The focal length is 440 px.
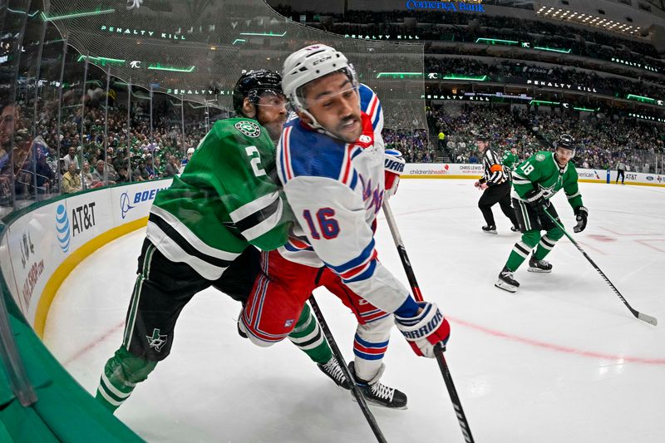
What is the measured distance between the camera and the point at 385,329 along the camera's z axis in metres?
1.66

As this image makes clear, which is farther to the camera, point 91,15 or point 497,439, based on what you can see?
point 497,439

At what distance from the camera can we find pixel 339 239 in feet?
3.70

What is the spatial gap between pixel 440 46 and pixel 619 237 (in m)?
25.8

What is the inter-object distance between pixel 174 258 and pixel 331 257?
48 centimetres

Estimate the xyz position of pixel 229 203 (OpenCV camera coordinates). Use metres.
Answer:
(-0.28, -0.05, 1.19)

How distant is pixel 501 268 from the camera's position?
157 inches

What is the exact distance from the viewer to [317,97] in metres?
1.14

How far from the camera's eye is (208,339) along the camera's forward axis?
2129mm

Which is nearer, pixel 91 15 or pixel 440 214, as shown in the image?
pixel 91 15

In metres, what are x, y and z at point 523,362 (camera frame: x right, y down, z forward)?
(0.94, 0.69, 2.16)

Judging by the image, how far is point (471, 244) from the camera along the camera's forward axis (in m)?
4.82

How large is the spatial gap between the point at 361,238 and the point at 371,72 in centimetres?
318

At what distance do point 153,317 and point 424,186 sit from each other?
10.3m

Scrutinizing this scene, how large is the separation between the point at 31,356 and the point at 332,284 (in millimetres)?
1100

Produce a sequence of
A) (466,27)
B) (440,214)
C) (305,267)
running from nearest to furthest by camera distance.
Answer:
(305,267)
(440,214)
(466,27)

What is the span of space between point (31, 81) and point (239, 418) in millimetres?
1287

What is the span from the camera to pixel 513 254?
3.43 meters

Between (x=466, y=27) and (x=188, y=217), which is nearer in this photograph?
(x=188, y=217)

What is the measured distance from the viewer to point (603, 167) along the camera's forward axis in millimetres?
15211

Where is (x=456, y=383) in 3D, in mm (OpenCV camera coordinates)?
(551, 719, 1955)

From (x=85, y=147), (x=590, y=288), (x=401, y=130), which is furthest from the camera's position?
(x=401, y=130)

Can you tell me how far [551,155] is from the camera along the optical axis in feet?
11.8
